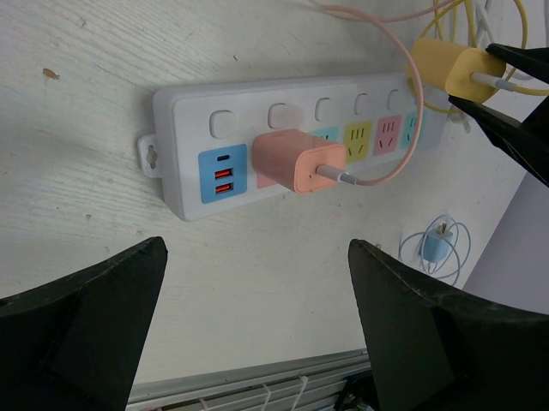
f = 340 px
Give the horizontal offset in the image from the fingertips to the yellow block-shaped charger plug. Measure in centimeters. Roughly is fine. Right: 11 centimeters.
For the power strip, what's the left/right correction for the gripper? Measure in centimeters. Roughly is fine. Left: 3 centimeters.
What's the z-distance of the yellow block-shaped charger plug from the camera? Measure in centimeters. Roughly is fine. About 20 centimeters.
